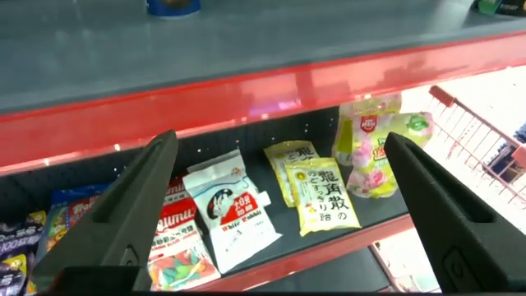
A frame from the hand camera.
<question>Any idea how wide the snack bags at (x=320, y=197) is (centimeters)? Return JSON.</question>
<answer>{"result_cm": 12.4}</answer>
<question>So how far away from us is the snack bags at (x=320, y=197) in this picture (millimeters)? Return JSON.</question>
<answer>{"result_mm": 599}</answer>
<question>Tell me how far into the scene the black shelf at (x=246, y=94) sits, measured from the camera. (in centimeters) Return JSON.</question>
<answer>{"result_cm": 22.1}</answer>
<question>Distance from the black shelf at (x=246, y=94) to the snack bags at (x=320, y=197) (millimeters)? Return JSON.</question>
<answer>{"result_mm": 430}</answer>
